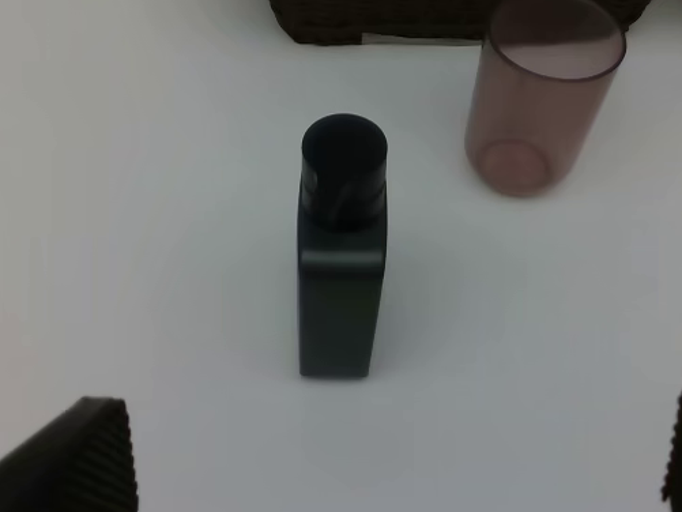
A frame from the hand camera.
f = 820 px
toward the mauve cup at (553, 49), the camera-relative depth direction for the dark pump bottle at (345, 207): farther
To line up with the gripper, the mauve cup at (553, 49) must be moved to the left in this image.
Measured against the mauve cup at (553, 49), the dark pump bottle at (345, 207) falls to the left in the image.
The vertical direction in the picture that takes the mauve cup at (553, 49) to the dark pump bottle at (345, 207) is down.
